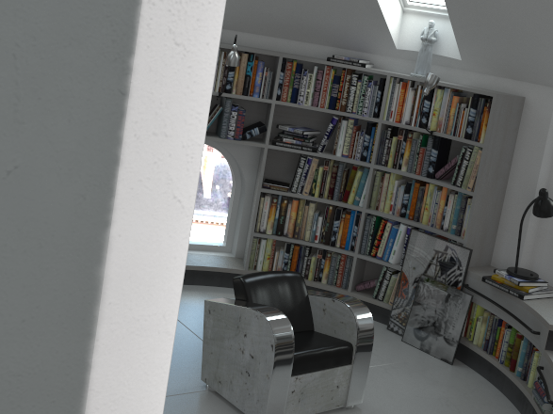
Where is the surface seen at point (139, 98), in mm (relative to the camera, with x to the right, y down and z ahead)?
(-232, -185, 1412)

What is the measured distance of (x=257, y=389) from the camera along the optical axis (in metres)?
4.92

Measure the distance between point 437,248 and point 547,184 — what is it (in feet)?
3.20

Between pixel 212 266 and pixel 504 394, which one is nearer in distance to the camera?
pixel 504 394

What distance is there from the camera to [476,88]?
20.9 feet

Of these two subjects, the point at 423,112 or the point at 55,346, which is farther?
the point at 423,112

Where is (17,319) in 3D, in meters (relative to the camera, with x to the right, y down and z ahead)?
(-0.43, 0.18, 1.40)

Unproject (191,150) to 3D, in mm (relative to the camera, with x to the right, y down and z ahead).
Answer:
(-152, -103, 1498)

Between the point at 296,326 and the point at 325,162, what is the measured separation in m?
1.98

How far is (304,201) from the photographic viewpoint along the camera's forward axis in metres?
7.12

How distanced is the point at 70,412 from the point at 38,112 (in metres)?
0.55

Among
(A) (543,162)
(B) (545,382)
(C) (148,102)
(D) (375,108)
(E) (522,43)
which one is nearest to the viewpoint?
(C) (148,102)

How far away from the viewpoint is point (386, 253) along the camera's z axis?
22.8 feet

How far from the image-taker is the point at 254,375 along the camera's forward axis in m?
4.94

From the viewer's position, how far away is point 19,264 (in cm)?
138

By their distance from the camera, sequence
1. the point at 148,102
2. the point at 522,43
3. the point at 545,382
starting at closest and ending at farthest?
the point at 148,102, the point at 545,382, the point at 522,43

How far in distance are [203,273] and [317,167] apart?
52.4 inches

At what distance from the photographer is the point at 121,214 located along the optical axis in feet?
4.77

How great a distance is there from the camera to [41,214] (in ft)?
4.51

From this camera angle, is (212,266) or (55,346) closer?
(55,346)

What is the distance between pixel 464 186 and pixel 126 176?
528 centimetres

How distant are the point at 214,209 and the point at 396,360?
28.9m

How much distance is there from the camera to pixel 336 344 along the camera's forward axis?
17.0ft
